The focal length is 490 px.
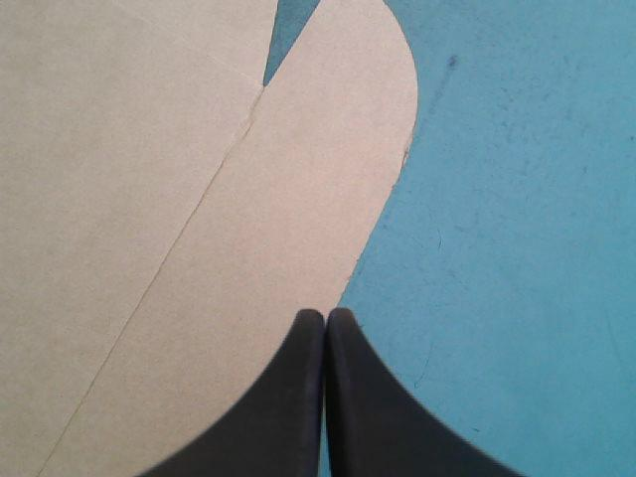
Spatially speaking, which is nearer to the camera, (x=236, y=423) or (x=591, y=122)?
(x=236, y=423)

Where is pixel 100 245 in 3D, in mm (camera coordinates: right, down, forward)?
(-116, 16, 264)

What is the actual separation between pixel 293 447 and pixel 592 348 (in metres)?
0.293

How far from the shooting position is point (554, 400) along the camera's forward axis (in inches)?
11.37

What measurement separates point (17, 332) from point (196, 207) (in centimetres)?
10.8

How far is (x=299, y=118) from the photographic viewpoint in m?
0.299

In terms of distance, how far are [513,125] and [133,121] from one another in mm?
235

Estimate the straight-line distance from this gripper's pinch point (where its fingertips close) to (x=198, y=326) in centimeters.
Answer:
15.8

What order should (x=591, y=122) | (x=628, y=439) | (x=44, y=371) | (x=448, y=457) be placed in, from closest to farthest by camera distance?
(x=448, y=457) → (x=44, y=371) → (x=628, y=439) → (x=591, y=122)

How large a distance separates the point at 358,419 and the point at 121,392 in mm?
215

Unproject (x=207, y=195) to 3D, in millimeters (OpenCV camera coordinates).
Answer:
(-62, -11, 279)

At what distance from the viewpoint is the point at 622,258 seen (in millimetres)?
314

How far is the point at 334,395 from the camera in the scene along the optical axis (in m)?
0.093

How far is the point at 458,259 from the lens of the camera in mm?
297

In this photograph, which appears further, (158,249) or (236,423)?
(158,249)

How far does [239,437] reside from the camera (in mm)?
68

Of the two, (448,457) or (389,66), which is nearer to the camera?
(448,457)

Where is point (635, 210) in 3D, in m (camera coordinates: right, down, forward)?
(0.207, -0.003, 0.322)

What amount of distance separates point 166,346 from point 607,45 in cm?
34.8

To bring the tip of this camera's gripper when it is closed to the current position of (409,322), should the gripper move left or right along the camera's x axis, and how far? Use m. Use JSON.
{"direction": "right", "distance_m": 0.052}

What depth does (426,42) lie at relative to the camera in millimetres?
325

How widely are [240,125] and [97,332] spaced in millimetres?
137

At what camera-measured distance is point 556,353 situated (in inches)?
11.61

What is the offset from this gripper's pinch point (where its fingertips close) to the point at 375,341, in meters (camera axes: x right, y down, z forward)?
(0.032, 0.040, 0.157)

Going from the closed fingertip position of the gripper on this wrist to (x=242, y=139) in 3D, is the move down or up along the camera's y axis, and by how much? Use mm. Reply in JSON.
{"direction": "up", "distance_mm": 77}

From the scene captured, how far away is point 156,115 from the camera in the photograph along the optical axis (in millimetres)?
284

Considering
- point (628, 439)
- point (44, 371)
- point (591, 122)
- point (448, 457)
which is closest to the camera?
point (448, 457)
